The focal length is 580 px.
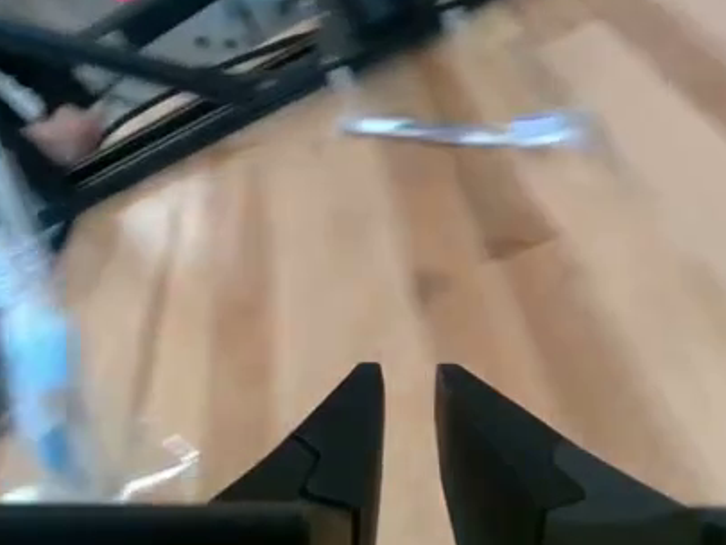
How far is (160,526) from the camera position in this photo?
0.035 m

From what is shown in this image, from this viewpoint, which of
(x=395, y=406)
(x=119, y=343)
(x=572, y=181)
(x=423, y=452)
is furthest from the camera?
(x=119, y=343)

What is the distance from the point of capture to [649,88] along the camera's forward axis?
0.343m

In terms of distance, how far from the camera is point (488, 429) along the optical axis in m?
0.077

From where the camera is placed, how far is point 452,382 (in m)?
0.097

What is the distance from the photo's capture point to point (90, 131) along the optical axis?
652 mm

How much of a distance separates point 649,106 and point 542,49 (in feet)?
0.378

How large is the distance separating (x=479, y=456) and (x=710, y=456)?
0.170 m

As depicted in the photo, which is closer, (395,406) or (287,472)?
(287,472)

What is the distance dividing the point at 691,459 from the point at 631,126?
0.641 feet

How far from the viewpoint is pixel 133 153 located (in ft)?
1.984

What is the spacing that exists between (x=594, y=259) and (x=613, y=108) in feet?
0.382

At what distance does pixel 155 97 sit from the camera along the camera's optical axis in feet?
2.171

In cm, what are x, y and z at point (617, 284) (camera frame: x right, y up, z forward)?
(11.6, -0.5, 26.6)

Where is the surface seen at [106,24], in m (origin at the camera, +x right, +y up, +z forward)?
(-0.370, 0.358, 0.837)

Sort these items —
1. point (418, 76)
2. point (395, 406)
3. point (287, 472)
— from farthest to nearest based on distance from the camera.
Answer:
point (418, 76), point (395, 406), point (287, 472)

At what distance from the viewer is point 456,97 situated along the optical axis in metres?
0.428

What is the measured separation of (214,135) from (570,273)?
389 mm

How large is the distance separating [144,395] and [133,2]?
27.09 inches

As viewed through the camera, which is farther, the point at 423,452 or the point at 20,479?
the point at 20,479

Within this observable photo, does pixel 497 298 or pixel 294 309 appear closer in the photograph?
pixel 497 298

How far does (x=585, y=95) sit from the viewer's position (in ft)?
1.195

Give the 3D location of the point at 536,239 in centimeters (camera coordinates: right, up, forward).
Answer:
(9.0, 1.7, 30.4)
